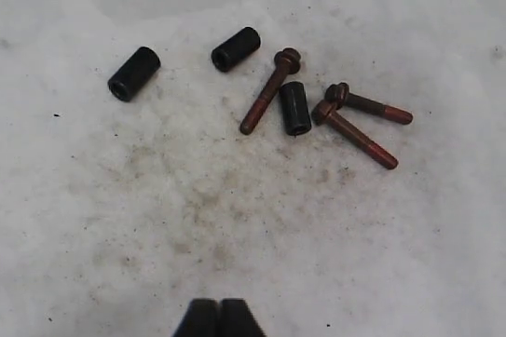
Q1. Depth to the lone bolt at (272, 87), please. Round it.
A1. about 32 centimeters

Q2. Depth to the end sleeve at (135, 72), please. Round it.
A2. about 29 centimeters

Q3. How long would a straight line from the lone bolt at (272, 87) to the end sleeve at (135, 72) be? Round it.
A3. about 10 centimeters

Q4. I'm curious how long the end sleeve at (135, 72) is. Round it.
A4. about 4 centimeters

